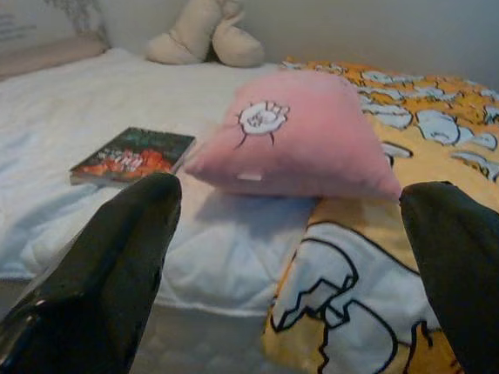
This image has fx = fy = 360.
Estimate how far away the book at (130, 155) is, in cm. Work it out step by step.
Physical size ≈ 22.3 cm
Edge pixels: (69, 172), (194, 139)
Apparent size = √((194 - 69)² + (172 - 139)²) = 129 px
Depth = focal length × physical size / apparent size = 360 × 22.3 / 129 = 62.2 cm
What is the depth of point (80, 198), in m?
0.510
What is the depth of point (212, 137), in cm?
45.1
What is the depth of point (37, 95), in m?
0.904
